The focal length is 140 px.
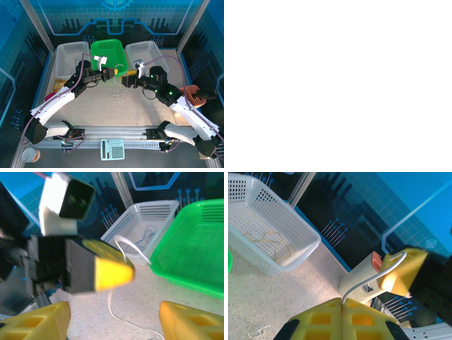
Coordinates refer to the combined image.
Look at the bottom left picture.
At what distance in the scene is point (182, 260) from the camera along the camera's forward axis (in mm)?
493

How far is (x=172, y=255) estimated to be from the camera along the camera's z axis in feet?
1.662

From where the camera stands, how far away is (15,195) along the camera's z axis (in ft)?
1.796

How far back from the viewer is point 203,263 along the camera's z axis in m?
0.453

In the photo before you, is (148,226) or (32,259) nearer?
(32,259)

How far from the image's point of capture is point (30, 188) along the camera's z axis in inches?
22.39

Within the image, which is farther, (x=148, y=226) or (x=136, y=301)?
(x=148, y=226)

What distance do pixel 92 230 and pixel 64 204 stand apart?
0.680m

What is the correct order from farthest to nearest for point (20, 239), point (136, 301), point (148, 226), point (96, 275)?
point (148, 226), point (136, 301), point (20, 239), point (96, 275)

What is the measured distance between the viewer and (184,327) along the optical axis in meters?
0.062

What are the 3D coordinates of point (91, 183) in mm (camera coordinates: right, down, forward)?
(-110, -388, 713)

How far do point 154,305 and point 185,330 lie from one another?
15.87 inches

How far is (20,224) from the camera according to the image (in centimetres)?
17.7

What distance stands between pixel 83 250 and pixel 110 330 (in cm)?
39.2

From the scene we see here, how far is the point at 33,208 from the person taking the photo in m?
0.598

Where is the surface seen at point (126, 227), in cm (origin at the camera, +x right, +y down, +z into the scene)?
(7.6, -16.1, 73.0)

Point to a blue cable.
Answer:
(152, 234)

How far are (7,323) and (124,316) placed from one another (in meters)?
0.429
